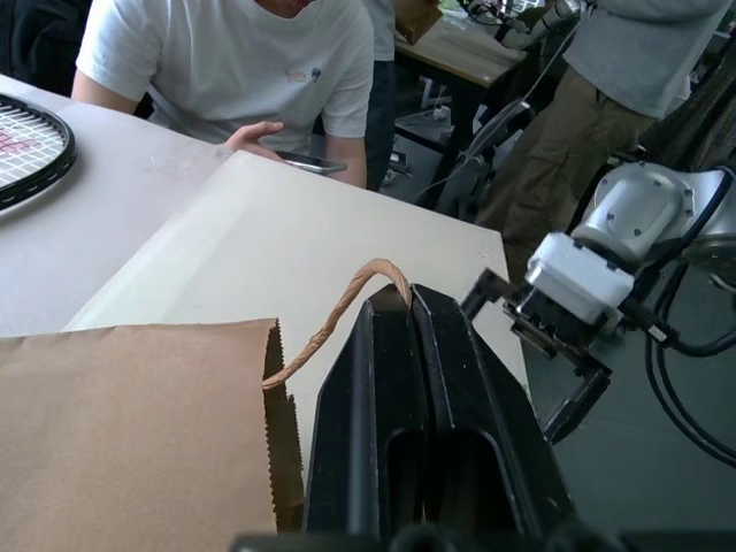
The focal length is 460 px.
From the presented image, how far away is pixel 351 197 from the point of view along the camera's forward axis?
59.1 centimetres

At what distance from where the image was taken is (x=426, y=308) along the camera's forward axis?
0.265 feet

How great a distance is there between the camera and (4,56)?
672mm

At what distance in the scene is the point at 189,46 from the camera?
2.373ft

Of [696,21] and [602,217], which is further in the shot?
[696,21]

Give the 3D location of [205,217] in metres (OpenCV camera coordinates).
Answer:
(-0.172, -0.063, 0.477)

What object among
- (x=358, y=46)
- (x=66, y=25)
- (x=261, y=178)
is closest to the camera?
(x=261, y=178)

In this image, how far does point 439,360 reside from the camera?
0.068 meters

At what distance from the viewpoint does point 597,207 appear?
30.6 cm

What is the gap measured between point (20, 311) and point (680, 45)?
1314mm

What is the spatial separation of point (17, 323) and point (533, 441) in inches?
14.66

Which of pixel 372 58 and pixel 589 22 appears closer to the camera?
pixel 372 58

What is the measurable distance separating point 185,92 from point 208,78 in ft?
0.158

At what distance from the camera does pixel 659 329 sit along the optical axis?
261 millimetres

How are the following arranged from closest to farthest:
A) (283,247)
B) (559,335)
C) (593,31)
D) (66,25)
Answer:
(559,335), (283,247), (66,25), (593,31)

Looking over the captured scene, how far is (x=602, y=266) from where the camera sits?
0.823ft

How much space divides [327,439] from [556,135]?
1.337 meters

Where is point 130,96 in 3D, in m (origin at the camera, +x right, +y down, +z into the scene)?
(-0.382, -0.293, 0.719)

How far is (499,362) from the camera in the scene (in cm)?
7.1

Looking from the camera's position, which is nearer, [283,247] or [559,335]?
[559,335]

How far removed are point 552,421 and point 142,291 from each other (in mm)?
329

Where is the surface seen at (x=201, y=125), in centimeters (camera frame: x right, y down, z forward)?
(-30.3, -27.7, 81.9)

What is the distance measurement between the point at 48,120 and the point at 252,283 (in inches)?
13.11
